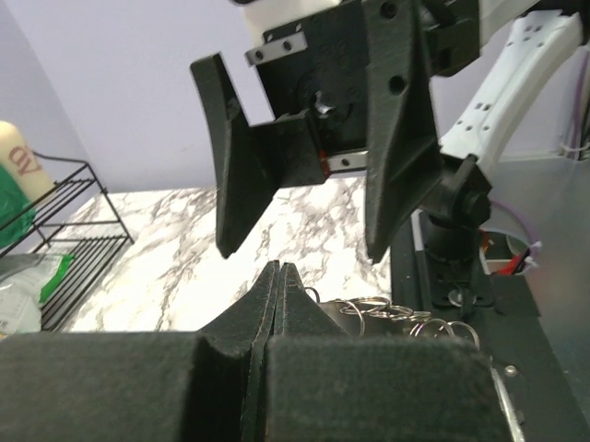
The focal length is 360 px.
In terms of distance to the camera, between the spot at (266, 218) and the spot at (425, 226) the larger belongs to the spot at (266, 218).
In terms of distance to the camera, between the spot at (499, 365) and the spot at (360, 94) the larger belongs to the spot at (499, 365).
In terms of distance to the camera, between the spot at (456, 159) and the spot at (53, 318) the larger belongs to the spot at (53, 318).
